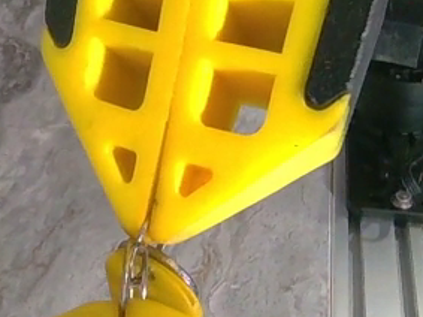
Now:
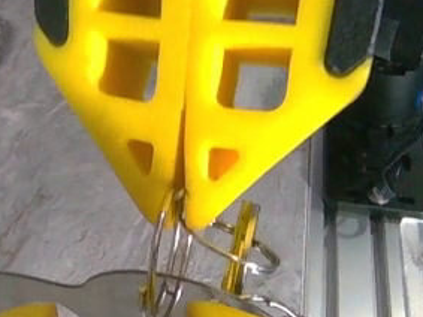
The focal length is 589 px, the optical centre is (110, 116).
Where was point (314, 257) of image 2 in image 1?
[340, 262]
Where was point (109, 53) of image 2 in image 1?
moved
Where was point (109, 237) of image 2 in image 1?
hidden
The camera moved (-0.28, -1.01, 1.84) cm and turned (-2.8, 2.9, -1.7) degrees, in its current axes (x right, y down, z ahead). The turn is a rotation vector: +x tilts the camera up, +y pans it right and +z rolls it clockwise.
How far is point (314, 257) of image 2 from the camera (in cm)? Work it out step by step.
Same point in image 1: (340, 262)
Lens distortion: small
Corrected for the turn = (340, 262) rotated by (2.8, -2.9, 1.7) degrees = (300, 236)
Disparity in y = 236 - 257 = -21 px
Pixels from centre = 236 - 116 = 120 px
Depth = (focal length * move down - pixels from centre * move ahead) / disparity = (589 * (-1.01) - 120 * 1.84) / (-21) = (-594.89 - 220.8) / (-21) = -815.69 / (-21) = 38.8 cm
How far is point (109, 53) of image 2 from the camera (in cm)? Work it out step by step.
Same point in image 1: it moved, so can't triangulate
Estimated depth ≈ 9.4 cm
